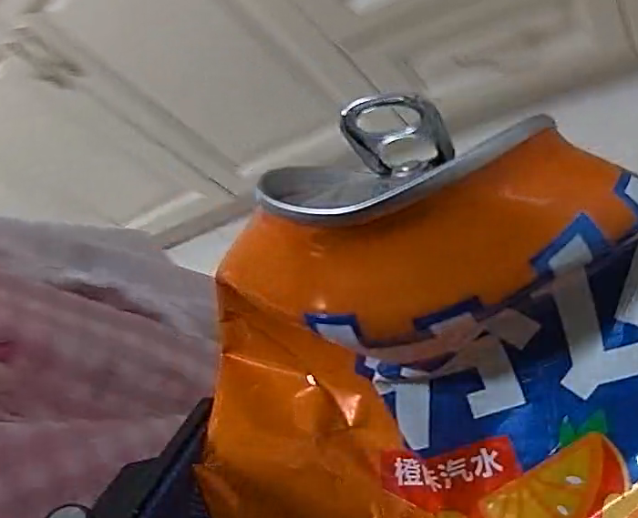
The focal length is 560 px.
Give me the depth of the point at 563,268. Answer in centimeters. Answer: 7.9 cm
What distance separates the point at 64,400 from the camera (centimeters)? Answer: 29.4 cm
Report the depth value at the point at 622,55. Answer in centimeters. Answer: 75.5 cm
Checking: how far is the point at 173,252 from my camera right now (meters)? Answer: 1.398 m
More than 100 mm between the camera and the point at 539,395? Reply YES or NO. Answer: NO
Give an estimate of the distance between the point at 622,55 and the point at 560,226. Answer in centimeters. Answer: 86.5 cm
